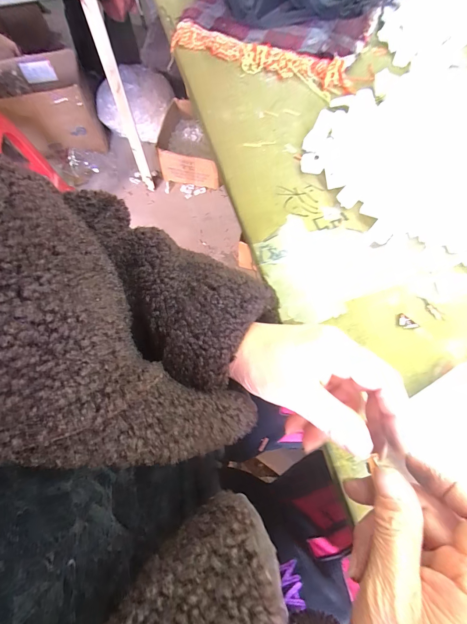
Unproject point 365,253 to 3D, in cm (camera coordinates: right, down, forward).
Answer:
(14.5, -6.4, 30.6)

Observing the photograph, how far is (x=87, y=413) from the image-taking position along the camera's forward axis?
0.378 feet

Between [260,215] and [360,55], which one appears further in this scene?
[360,55]

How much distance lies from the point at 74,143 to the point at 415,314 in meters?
1.580

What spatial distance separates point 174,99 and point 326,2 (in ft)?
3.436

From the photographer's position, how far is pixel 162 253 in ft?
0.705

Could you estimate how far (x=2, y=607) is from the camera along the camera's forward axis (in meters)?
0.106

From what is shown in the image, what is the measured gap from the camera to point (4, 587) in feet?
0.356

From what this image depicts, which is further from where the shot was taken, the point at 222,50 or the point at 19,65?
the point at 19,65

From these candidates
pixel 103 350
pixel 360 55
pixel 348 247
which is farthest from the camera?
pixel 360 55

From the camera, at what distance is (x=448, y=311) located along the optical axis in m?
0.282

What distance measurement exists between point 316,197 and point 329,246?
0.069 metres

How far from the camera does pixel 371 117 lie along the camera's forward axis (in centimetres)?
34.6

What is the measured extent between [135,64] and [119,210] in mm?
1558

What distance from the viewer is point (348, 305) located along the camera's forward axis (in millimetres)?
286

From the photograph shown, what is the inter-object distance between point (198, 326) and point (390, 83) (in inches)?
17.13

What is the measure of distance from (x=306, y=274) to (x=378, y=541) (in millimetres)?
223

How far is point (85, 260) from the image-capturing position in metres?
0.153

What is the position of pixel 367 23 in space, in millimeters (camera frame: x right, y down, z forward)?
(209, -449, 435)

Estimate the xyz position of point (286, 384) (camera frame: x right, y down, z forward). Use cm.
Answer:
(3.4, 4.6, 17.8)

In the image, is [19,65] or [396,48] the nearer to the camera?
[396,48]

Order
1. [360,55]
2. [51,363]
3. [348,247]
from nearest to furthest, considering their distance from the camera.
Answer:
[51,363]
[348,247]
[360,55]

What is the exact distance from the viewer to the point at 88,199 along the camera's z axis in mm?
244
